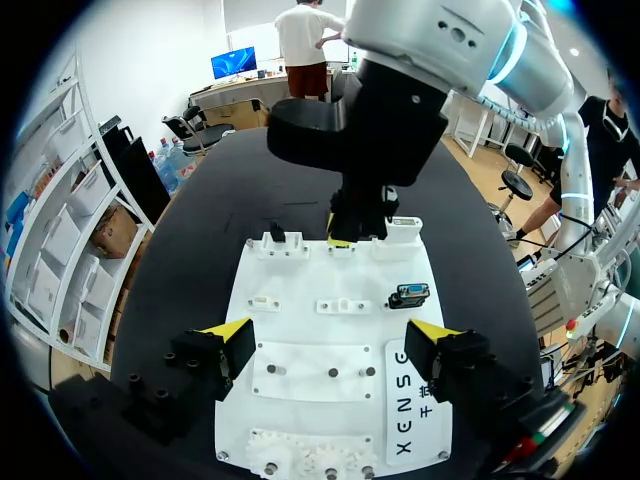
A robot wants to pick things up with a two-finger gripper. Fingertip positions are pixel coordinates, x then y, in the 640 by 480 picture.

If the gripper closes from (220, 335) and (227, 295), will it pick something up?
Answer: No

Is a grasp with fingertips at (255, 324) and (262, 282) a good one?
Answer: Yes

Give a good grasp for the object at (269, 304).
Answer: [[258, 317], [263, 287]]

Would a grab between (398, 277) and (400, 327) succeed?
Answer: Yes

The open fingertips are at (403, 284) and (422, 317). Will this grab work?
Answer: Yes

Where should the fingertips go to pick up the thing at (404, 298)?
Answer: [[371, 298], [437, 301]]

